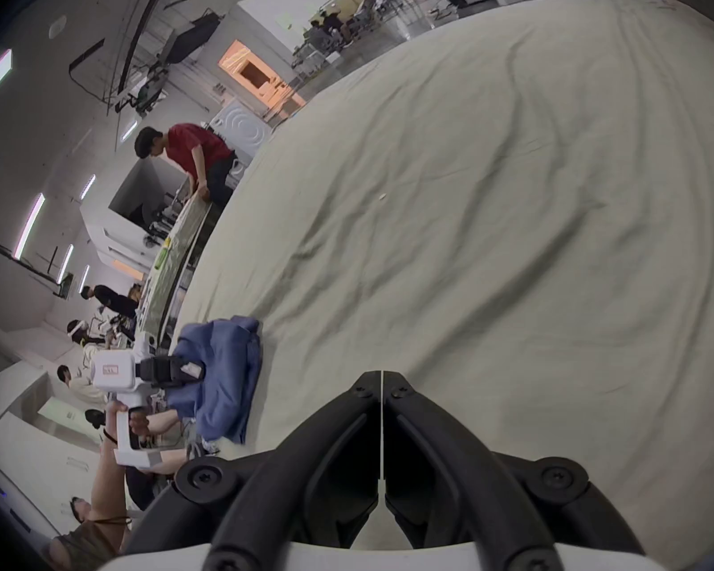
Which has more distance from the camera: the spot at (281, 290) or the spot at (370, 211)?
I think the spot at (281, 290).
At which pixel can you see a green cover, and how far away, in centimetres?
(510, 204), 17 cm
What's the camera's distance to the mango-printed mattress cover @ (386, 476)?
No mango-printed mattress cover in view, so I can't say.
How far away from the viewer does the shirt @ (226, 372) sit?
29 cm from the camera.
